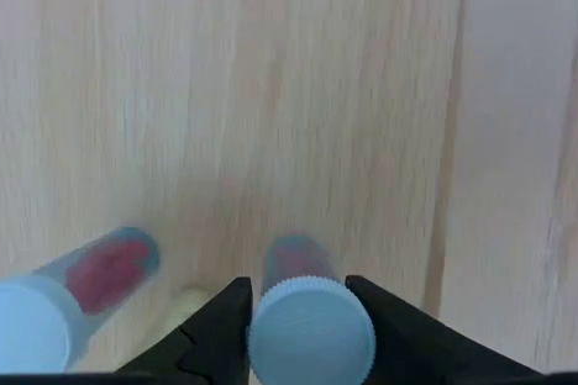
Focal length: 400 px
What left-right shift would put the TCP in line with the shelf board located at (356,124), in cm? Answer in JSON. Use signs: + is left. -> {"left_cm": -2.1}
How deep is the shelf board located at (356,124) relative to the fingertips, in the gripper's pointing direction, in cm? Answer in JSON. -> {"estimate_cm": 3.8}
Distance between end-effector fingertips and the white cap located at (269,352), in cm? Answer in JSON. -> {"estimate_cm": 3.4}
